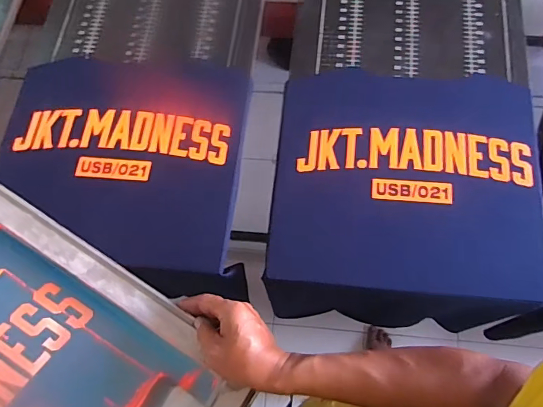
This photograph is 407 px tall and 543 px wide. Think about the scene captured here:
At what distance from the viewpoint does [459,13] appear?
2.381ft

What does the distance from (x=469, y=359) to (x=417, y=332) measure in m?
0.959

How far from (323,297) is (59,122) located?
58.0cm

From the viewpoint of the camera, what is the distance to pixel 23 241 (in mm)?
513

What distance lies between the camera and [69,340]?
49.1 cm

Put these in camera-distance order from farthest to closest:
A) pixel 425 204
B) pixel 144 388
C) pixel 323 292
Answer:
pixel 323 292, pixel 425 204, pixel 144 388

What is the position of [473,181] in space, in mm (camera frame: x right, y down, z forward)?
(309, -34, 621)

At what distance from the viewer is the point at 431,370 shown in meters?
0.386

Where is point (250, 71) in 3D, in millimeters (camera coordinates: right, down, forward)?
(-34, -227, 733)

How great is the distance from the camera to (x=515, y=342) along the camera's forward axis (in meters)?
1.268

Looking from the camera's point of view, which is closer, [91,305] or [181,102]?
[91,305]

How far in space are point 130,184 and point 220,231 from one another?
0.547 feet

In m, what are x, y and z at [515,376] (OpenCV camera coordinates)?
(0.219, 0.156, 0.360)

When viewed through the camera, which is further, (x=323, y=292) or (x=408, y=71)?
(x=323, y=292)

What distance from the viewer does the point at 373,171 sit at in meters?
0.643

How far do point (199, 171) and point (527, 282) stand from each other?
51.2 cm

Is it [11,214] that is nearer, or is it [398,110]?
[11,214]

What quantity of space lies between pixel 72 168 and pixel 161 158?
0.141 m

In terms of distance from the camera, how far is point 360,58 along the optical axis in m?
0.715

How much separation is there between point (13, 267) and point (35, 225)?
0.194 ft

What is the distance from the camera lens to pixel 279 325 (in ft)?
4.367

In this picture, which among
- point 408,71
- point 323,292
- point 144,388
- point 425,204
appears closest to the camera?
point 144,388

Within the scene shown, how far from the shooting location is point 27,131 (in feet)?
2.363
